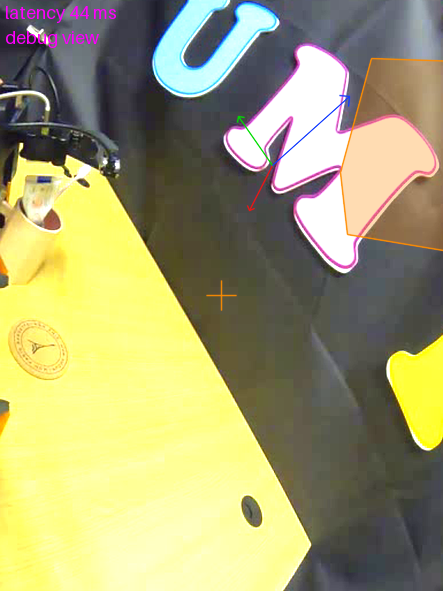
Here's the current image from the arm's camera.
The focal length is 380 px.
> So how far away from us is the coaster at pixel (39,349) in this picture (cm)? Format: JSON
{"result_cm": 37.6}
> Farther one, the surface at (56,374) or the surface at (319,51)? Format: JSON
{"result": "surface at (319,51)"}
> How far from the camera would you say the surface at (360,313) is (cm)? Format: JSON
{"result_cm": 54.7}
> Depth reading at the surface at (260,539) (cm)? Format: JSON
{"result_cm": 45.5}
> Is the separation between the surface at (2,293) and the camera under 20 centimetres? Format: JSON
{"result": false}
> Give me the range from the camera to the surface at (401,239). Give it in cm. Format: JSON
{"result_cm": 51.0}
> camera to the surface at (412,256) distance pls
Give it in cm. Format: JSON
{"result_cm": 49.9}
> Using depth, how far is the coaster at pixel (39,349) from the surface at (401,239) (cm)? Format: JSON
{"result_cm": 58.7}
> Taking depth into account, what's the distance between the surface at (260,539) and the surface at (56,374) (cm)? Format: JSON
{"result_cm": 39.5}
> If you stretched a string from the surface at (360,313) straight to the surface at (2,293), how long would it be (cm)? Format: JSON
{"result_cm": 57.3}
